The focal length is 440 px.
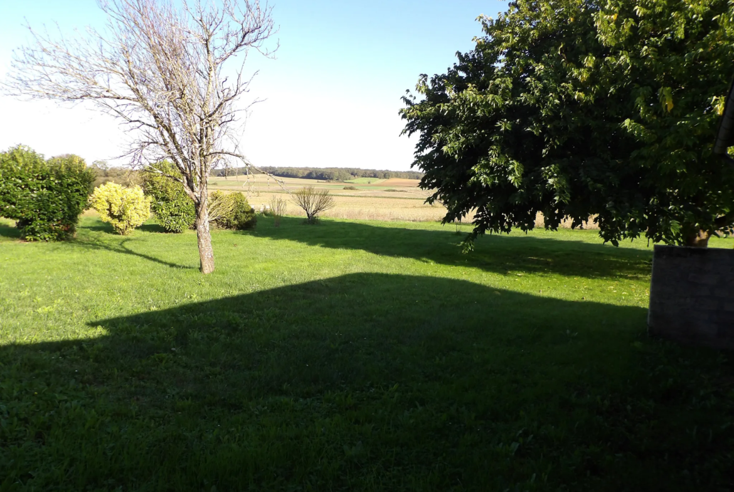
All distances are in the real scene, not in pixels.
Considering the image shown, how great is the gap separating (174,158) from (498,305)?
818 centimetres

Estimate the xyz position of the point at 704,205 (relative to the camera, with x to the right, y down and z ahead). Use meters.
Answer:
(8.37, -1.00, 10.81)

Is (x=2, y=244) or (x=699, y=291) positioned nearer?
(x=699, y=291)

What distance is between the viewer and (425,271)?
12852 millimetres

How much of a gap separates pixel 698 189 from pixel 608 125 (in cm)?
249

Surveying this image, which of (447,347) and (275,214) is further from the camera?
(275,214)

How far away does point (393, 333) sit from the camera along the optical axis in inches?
258

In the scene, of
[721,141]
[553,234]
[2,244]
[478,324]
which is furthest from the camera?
[553,234]

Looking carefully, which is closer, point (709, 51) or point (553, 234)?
point (709, 51)

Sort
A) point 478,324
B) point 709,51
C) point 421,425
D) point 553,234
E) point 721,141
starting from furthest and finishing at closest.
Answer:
point 553,234 > point 709,51 > point 478,324 > point 721,141 > point 421,425

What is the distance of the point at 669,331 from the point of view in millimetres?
6055

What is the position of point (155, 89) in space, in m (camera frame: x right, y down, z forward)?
(-4.88, -3.63, 10.07)

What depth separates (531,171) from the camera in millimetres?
12148

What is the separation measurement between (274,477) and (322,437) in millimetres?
591

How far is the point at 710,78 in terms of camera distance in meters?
9.42

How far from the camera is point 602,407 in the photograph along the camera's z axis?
4.14 meters

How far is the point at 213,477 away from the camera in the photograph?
3.03m

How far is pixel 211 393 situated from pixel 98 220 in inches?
1057

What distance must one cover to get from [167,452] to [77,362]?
255 centimetres

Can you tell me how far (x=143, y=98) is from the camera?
1004 centimetres

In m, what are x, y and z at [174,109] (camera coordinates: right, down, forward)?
(-4.54, -3.21, 10.28)

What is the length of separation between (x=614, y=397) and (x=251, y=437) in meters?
3.53

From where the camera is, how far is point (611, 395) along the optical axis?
4406mm
